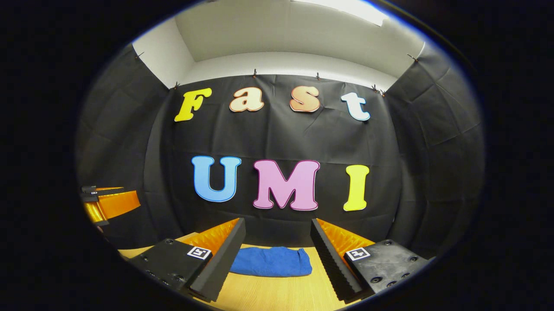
Input: How long would a straight line from the spot at 257,85 to the garment at pixel 272,261 be, in cm? Leave out the unit.
Output: 125.2
Input: How long would a straight line from the spot at 346,165 to the spot at 380,97 be, in cm? Leave out the unit.
Output: 87.3
Input: How long would a straight line from the spot at 293,252 to the spot at 317,58 be, in cm? Leave out the unit.
Output: 220.7
Input: How long would a straight line from the spot at 339,86 to the spot at 226,178 be, in cm? Leave out the unit.
Output: 113.3
Input: Range to the garment at pixel 272,261, in cm? Leave out the unit.
Output: 50.6
